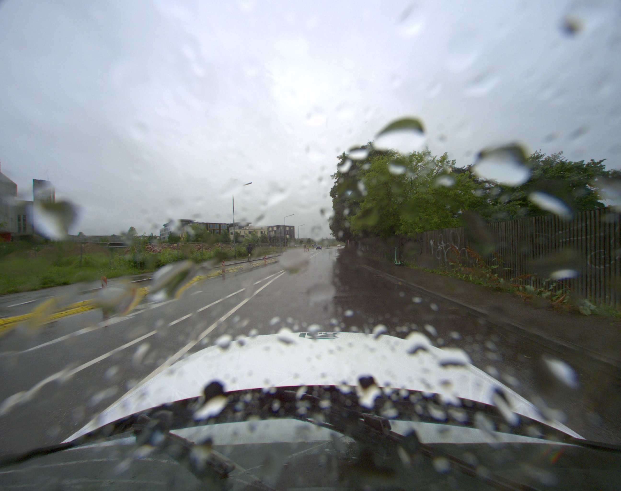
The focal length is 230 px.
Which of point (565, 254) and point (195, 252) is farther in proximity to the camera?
point (195, 252)

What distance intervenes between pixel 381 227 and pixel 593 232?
11.2 m

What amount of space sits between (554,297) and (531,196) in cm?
5742

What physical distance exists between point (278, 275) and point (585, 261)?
10.2 metres

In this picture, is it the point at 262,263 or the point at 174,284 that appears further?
the point at 262,263

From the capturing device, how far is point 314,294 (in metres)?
7.15

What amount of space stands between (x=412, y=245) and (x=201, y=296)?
12578mm

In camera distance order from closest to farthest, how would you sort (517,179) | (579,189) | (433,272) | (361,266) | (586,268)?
(586,268)
(433,272)
(361,266)
(579,189)
(517,179)

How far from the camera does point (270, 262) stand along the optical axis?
23.3 m

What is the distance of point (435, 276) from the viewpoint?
31.4ft

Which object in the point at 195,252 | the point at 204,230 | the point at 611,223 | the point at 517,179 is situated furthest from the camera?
the point at 204,230

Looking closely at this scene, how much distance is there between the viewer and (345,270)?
224 ft

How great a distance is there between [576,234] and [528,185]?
5773 centimetres

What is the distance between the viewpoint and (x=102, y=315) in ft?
21.3

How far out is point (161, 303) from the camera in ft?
21.0

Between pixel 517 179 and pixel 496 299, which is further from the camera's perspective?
pixel 517 179

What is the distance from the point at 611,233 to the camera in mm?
4634

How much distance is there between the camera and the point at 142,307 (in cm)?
698

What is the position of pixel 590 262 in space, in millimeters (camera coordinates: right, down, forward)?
(5924, 396, 4992)

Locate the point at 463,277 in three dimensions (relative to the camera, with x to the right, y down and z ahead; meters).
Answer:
(5.40, 1.18, 8.46)

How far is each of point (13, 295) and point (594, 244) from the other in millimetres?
17528

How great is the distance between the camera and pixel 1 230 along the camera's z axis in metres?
12.8

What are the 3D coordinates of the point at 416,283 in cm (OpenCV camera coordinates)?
(365, 137, 832)
